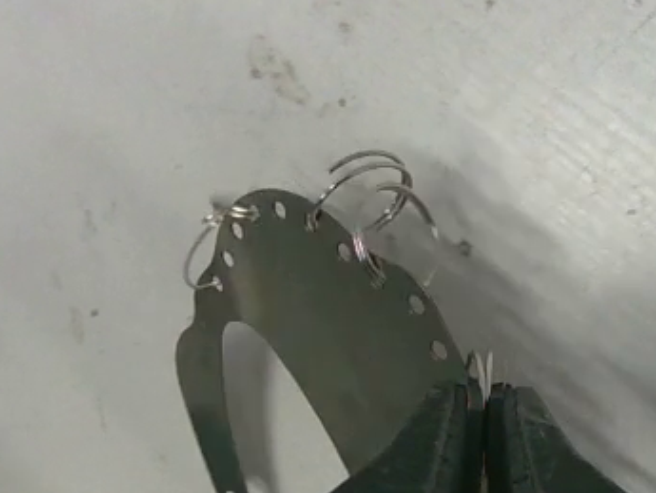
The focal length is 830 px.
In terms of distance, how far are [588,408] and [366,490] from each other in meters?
0.09

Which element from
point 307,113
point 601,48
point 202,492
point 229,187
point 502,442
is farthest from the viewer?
point 202,492

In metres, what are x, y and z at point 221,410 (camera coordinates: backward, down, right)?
(-0.245, 0.047, -0.029)

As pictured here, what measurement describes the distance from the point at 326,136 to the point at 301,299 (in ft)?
0.13

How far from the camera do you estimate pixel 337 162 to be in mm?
204

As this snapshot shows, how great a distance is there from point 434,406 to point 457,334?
6.4cm

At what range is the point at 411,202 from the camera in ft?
0.63

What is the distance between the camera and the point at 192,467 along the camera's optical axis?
0.26 m

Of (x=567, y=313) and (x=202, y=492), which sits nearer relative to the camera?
(x=567, y=313)

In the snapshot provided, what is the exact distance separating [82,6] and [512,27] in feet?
0.45

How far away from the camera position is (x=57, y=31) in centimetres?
26.3

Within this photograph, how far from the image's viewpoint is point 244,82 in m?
0.22

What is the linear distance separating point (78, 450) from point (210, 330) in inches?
3.77

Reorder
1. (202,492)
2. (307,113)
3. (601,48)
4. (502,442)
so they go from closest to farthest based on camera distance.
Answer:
(502,442) → (601,48) → (307,113) → (202,492)

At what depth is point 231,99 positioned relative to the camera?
223 millimetres

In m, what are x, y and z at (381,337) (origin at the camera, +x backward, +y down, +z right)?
(-0.189, 0.021, 0.012)

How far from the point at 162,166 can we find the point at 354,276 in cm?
8.1

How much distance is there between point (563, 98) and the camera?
0.16m

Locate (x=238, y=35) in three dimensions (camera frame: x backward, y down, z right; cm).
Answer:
(-21.7, -5.2, -2.1)

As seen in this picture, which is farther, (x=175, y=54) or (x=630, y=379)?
(x=175, y=54)

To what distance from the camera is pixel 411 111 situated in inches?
7.37

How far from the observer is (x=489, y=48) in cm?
17.1

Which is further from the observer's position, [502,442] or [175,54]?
[175,54]
